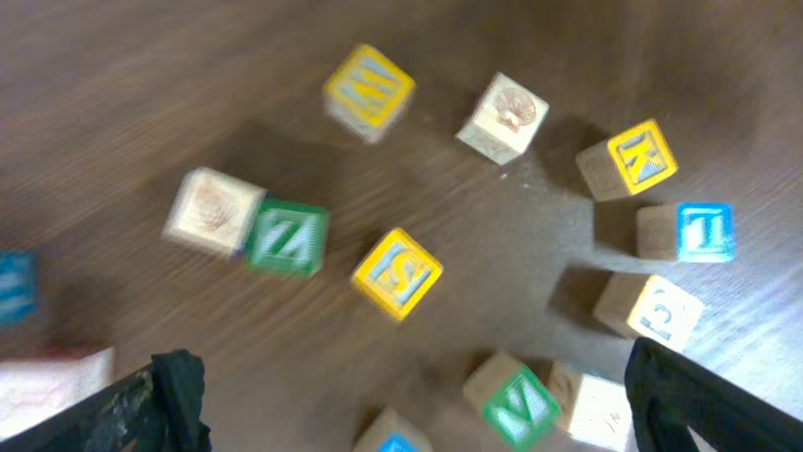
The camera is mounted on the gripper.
Input: Suppose the image were accidentally flipped left-to-right. On which side of centre would the blue-lettered cube @ x=686, y=227 then be, left or right?
Output: Left.
Input: To crop this photo so the wooden cube @ x=497, y=132 stays in but the blue-lettered cube @ x=686, y=227 is cut off, which side should I trim from, left or right?
Output: Right.
